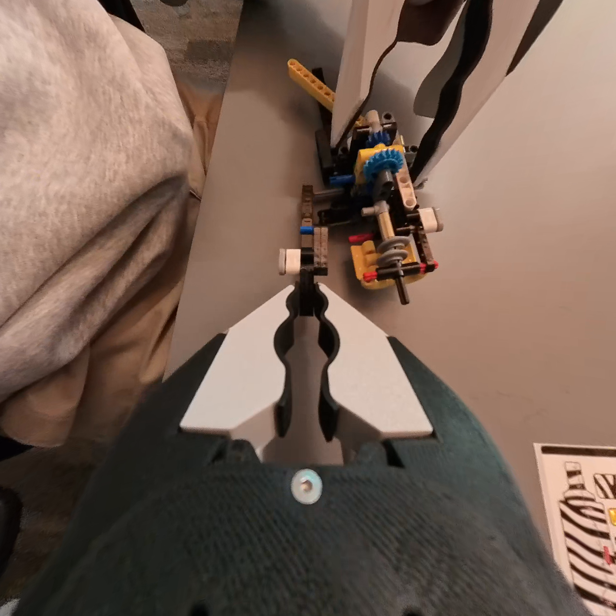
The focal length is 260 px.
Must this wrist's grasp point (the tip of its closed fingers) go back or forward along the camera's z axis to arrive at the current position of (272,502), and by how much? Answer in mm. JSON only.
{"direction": "back", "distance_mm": 105}

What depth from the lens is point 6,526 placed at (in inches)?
6.07

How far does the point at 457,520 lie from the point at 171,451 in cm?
5.9

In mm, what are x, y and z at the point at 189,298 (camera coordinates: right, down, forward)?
(-85, -7, 185)

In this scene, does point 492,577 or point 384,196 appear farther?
point 384,196

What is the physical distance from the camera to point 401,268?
0.14 m

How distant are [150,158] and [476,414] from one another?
9.82 inches

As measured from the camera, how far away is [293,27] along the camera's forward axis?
0.807 ft

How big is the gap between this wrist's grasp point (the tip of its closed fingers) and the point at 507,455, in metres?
0.16

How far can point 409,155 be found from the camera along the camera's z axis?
16.3 cm

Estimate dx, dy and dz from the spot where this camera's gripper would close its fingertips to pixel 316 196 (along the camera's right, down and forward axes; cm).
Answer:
(0.6, -6.5, 3.2)

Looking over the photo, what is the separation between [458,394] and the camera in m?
0.16

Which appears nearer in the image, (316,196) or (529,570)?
(529,570)

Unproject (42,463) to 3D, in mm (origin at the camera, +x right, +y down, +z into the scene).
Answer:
(-828, 484, 805)

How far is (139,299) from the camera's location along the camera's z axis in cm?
21.4

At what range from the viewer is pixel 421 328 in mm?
174

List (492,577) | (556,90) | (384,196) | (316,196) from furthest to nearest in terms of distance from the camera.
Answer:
(556,90) > (316,196) > (384,196) > (492,577)

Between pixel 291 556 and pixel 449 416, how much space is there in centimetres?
4.8

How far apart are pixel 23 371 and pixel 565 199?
0.38 meters

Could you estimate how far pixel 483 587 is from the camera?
3.9 centimetres

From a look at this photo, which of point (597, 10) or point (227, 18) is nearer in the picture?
point (597, 10)

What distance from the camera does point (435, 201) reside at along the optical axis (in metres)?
0.20

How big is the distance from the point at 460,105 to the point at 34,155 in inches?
9.11

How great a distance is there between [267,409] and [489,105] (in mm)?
295

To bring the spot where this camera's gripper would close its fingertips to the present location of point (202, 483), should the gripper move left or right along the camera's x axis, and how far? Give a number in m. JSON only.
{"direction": "left", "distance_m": 0.020}

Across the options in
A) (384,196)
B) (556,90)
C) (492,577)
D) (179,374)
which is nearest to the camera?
(492,577)

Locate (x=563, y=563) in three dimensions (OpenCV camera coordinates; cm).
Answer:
(13.8, 13.8, 14.0)
